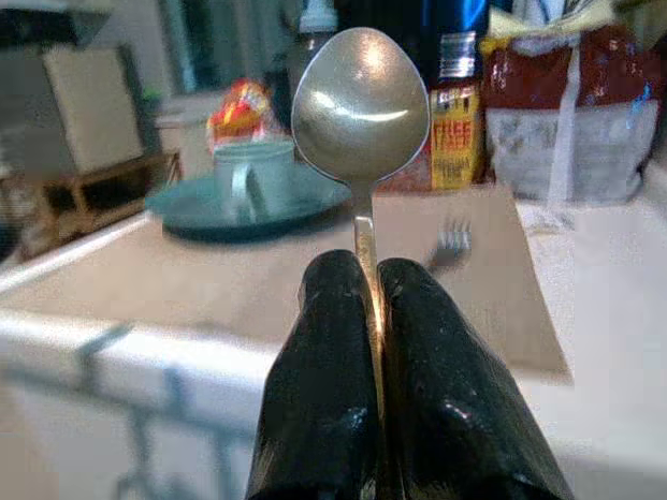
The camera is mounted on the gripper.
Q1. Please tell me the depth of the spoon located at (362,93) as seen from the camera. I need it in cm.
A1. 13.5 centimetres

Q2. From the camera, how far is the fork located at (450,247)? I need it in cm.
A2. 36.7 centimetres

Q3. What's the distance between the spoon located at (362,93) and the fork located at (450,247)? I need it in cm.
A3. 25.4 centimetres

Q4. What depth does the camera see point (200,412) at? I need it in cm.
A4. 28.0 centimetres

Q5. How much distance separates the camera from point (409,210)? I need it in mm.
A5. 472 millimetres

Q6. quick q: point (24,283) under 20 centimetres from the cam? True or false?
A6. false

